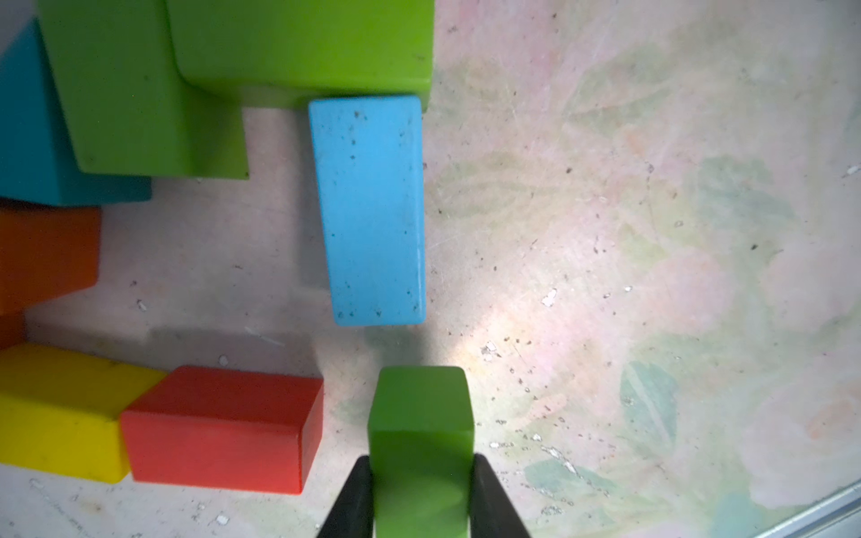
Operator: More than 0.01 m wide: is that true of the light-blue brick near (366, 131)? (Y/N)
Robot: Y.
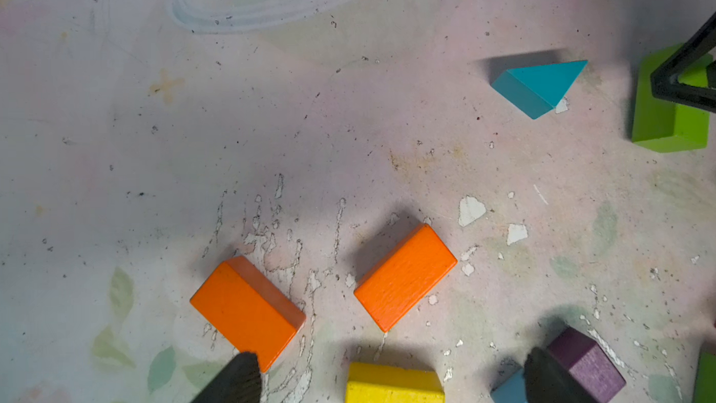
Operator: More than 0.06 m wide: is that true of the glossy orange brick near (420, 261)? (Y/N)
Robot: N.
